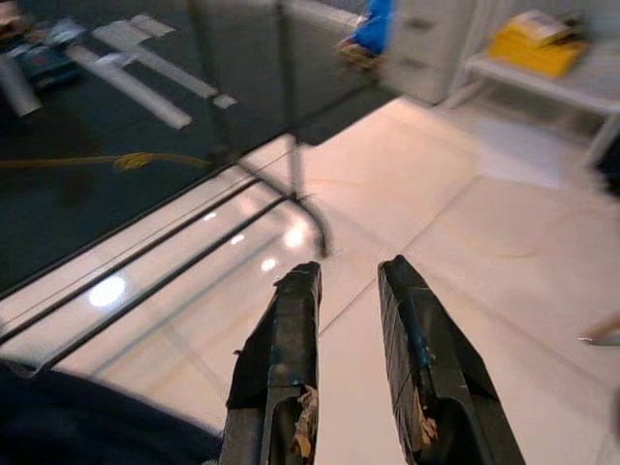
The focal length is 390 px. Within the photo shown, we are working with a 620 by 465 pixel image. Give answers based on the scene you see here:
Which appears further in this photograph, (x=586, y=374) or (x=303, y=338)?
(x=586, y=374)

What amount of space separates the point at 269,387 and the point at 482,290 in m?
1.025

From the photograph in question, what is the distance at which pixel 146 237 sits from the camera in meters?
1.086

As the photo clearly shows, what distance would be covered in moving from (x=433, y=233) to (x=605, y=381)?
1.641 ft

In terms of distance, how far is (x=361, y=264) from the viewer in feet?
3.375

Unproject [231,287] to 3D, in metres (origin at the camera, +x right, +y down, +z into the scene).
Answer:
(-0.201, 0.150, 0.981)

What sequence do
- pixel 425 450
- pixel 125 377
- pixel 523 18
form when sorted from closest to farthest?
pixel 425 450, pixel 125 377, pixel 523 18

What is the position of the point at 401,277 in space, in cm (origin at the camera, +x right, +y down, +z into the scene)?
(2.0, 1.1, 8.7)

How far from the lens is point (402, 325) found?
0.075 metres

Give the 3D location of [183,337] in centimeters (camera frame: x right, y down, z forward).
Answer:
(-29.4, 25.4, 89.9)

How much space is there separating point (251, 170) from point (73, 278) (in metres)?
0.536

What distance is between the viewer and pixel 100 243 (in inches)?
42.02

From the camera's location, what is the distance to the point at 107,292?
3.217 feet

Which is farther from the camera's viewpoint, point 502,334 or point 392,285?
point 502,334

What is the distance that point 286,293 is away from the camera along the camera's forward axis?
81 mm

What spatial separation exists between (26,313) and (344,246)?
0.799 meters

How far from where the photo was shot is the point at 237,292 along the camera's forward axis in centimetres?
97.3

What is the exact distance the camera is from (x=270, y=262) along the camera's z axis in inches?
40.66

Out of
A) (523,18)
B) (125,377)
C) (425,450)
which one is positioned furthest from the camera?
(523,18)

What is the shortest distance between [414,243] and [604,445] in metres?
0.571

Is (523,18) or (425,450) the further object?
(523,18)

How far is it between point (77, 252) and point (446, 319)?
45.81 inches

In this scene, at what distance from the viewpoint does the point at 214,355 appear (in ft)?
2.856
